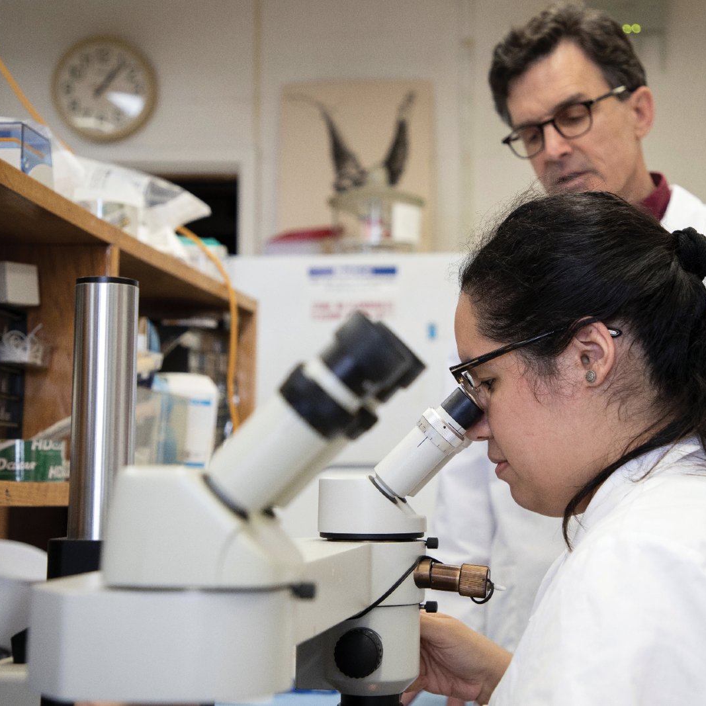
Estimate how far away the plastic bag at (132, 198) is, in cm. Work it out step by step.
Endpoints: (54, 151), (190, 222)
Real size ≈ 26.4 cm
Size in pixels = √((190 − 54)² + (222 − 151)²) = 153 px
Focal length ≈ 930 px
Distance = focal length × real size ÷ size in pixels = 930 × 26.4 ÷ 153 = 160.5 cm
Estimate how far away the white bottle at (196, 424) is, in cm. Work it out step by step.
Endpoints: (186, 372), (186, 465)
Real size ≈ 16.8 cm
Size in pixels = 465 − 372 = 93 px
Distance = focal length × real size ÷ size in pixels = 930 × 16.8 ÷ 93 = 168.0 cm
